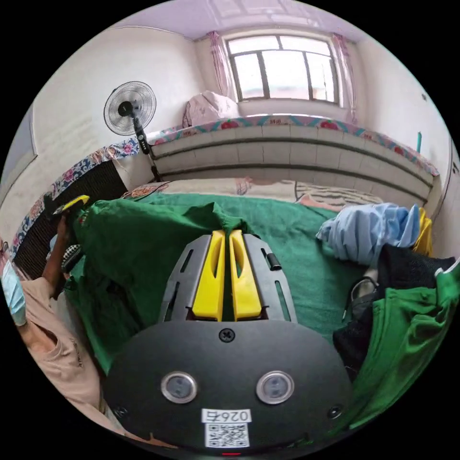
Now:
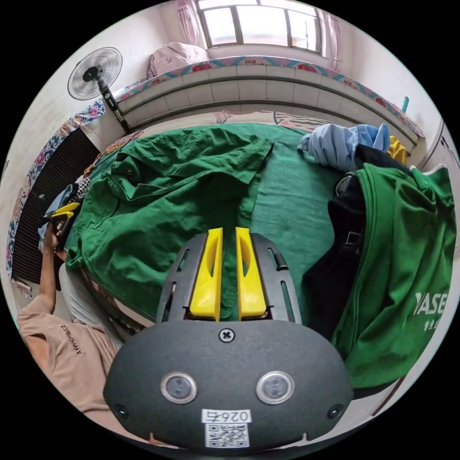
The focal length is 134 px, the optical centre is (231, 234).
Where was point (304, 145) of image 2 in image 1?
[324, 236]
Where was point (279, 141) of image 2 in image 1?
[297, 227]
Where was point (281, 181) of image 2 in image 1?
[291, 286]
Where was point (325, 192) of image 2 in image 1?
[339, 298]
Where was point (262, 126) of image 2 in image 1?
[281, 204]
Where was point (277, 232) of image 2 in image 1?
hidden
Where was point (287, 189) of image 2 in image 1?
[296, 297]
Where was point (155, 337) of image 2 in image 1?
on the gripper
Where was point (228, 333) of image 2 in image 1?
on the gripper
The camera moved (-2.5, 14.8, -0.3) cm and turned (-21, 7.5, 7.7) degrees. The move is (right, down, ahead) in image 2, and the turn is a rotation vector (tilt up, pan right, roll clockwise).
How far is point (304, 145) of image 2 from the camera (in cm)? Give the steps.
In image 1: (324, 236)
Lens distortion: too large to triangulate
Estimated depth ≈ 38.3 cm
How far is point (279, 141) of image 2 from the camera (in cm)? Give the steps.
In image 1: (297, 227)
Lens distortion: too large to triangulate
Estimated depth ≈ 44.2 cm
